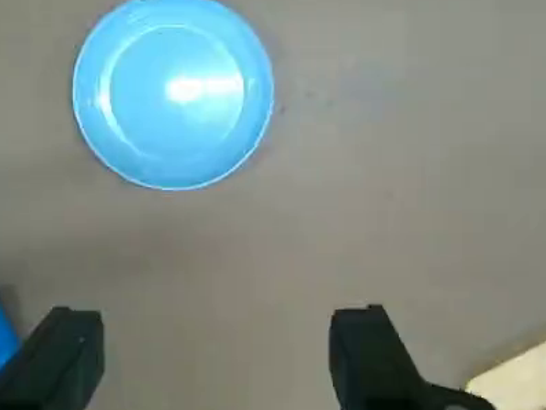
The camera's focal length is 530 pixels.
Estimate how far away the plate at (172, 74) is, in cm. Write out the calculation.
Real span ≈ 19.7 cm
Opposite edges: (73, 90), (273, 90)
Apparent span = 273 - 73 = 200 px
Depth = focal length × real span / apparent span = 530 × 19.7 / 200 = 52.2 cm
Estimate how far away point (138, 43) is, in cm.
53.6
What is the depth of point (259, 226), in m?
0.57
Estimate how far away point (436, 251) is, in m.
0.59
